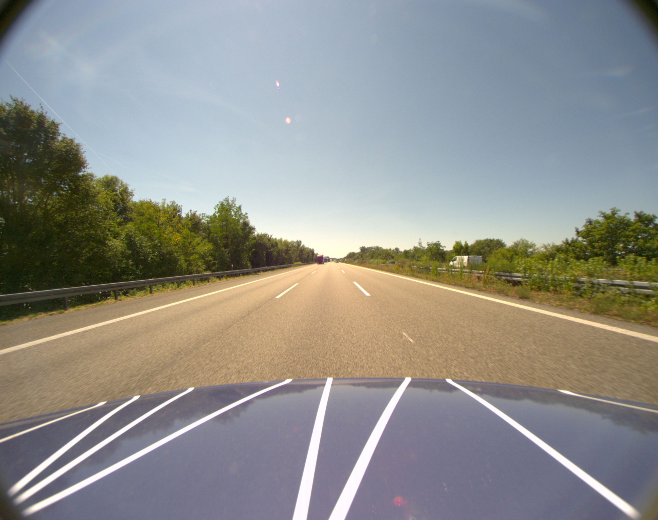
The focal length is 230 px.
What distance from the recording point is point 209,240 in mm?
27859

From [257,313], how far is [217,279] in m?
17.9

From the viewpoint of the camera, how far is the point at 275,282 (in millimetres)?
17736

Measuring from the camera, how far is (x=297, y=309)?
25.7ft

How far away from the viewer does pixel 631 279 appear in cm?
627

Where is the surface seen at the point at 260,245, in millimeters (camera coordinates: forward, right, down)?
(43402, -13081, -3188)

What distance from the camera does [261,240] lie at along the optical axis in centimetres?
4310

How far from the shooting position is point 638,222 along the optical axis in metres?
27.0

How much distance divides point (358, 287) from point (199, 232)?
26.1 meters

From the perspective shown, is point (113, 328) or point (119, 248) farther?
point (119, 248)

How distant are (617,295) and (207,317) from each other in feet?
38.6

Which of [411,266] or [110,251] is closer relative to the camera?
[110,251]

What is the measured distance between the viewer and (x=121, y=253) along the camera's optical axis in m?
14.7

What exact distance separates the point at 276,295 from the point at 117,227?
48.9 feet

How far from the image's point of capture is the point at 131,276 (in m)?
16.4

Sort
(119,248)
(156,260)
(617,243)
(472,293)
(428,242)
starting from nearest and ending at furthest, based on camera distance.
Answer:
(472,293) < (119,248) < (156,260) < (617,243) < (428,242)

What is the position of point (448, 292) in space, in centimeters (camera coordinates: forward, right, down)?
(1035, 529, 136)

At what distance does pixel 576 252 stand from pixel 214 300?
42957 mm

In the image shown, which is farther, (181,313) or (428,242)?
(428,242)

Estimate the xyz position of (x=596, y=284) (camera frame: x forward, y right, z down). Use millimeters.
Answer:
(6804, 7828, 643)

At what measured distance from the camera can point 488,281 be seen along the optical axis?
10696mm

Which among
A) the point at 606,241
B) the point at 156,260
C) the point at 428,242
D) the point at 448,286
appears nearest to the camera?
the point at 448,286

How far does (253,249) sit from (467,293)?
32.2 metres
